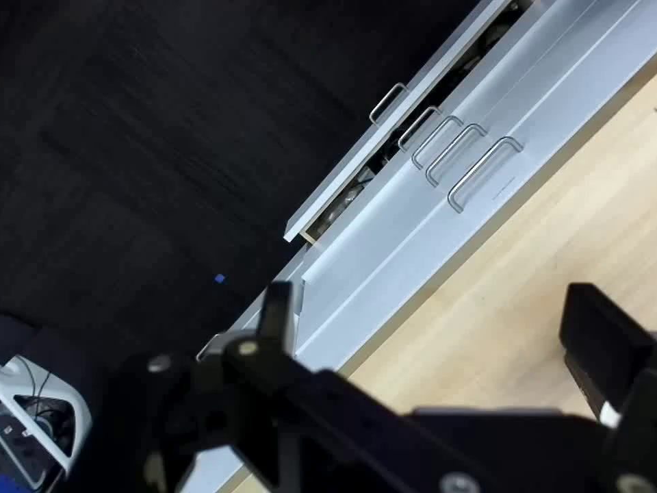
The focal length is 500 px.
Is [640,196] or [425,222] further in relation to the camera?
[425,222]

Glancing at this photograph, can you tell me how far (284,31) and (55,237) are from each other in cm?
86.6

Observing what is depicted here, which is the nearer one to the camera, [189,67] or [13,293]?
[189,67]

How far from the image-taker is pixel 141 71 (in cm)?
129.3

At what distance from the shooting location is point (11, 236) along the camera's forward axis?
1450 mm

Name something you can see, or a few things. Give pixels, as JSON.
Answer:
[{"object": "cup", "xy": [609, 414]}]

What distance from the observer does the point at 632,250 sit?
1.693 feet

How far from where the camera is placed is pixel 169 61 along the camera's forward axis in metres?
1.284

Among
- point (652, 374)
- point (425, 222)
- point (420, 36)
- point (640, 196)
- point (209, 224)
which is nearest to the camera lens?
point (652, 374)

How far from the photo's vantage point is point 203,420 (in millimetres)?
113

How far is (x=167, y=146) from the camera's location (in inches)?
53.40

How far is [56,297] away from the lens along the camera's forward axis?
151.4 cm

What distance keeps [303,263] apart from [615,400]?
3.469 feet

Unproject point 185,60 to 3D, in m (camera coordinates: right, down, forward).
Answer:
(-0.364, -0.472, 1.282)

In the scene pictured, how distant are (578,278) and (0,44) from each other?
1.427 metres

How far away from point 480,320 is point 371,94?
2.949 ft

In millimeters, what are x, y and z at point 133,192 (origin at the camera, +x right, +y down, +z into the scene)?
(-539, -149, 1400)

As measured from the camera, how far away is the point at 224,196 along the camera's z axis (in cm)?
139.8
